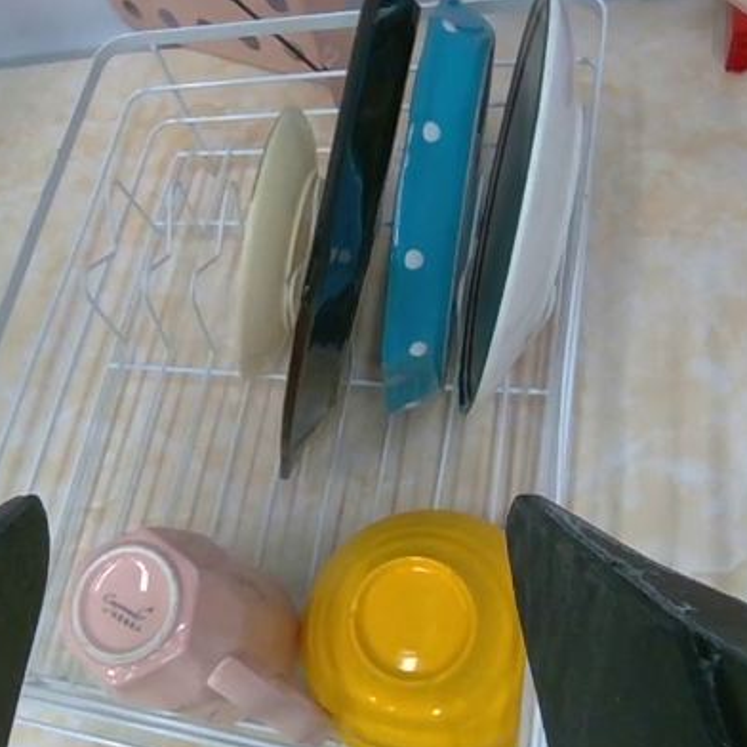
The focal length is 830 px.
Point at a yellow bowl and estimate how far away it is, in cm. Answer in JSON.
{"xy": [414, 639], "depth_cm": 35.4}
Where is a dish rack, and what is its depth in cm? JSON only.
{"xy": [117, 422], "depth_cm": 53.7}
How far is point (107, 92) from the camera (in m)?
0.684
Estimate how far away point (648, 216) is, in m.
0.489
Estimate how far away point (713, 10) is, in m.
0.540
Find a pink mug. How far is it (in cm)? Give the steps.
Pixel: (178, 616)
Opposite edges: (186, 712), (223, 551)
Span in the image = sqrt((223 - 186)^2 + (712 - 551)^2) = 165 px
Physical span ≈ 6.8 cm
Distance = focal length * physical span / span in the image = 830 * 6.8 / 165 = 34.2 cm
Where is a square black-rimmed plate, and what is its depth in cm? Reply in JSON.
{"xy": [385, 31], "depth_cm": 31.1}
